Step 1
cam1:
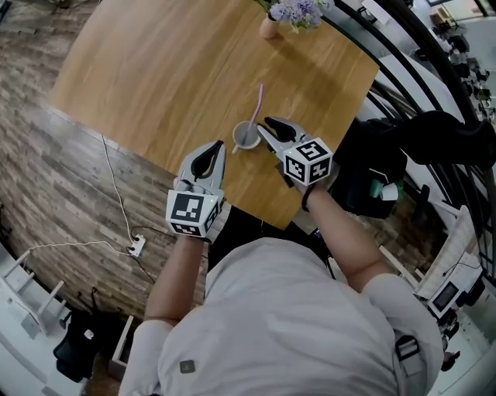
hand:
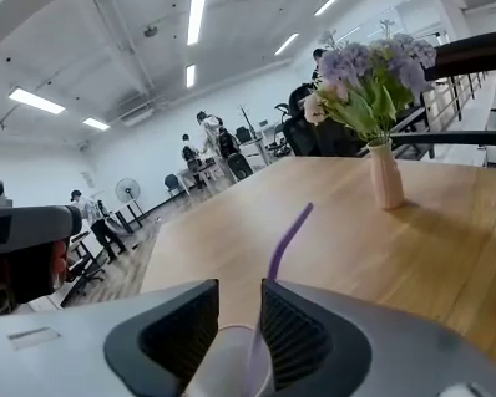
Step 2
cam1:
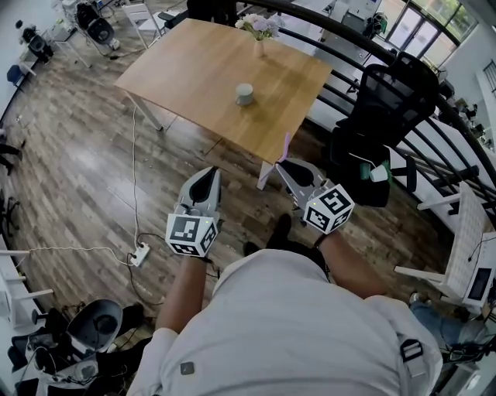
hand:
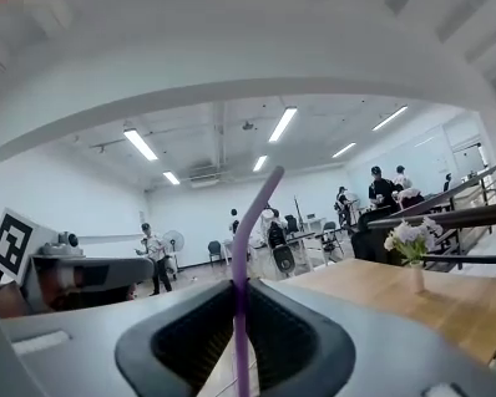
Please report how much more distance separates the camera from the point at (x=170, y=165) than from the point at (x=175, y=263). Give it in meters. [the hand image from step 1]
4.83
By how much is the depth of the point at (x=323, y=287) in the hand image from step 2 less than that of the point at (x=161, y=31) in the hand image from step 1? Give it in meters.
1.71
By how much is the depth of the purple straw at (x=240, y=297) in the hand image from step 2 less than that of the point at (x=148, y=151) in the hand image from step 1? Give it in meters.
5.02
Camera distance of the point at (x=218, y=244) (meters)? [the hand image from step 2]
5.74
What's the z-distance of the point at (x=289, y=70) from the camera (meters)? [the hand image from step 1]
5.47
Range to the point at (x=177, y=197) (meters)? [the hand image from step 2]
5.62
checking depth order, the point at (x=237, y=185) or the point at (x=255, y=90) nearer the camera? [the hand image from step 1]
point at (x=237, y=185)
